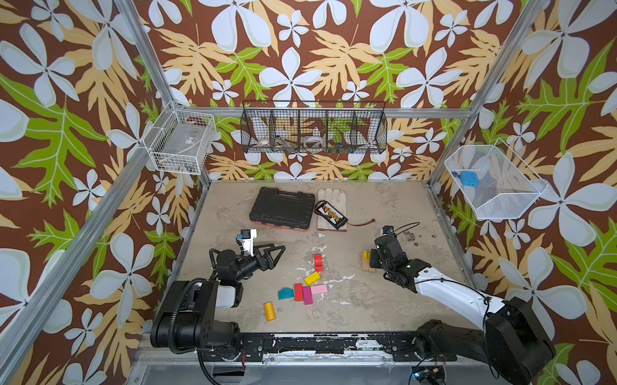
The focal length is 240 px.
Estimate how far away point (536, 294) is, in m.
0.685
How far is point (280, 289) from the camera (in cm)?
87.2
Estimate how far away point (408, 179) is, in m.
1.266
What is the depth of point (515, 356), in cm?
40.6
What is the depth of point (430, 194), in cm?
121.4
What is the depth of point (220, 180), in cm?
126.2
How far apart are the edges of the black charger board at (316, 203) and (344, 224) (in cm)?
16.0
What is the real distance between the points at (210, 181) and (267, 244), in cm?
59.5
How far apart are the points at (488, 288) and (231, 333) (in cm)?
92.4
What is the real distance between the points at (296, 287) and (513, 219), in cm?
76.3
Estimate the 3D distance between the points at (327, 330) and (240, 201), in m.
0.689
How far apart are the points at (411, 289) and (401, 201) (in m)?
0.616
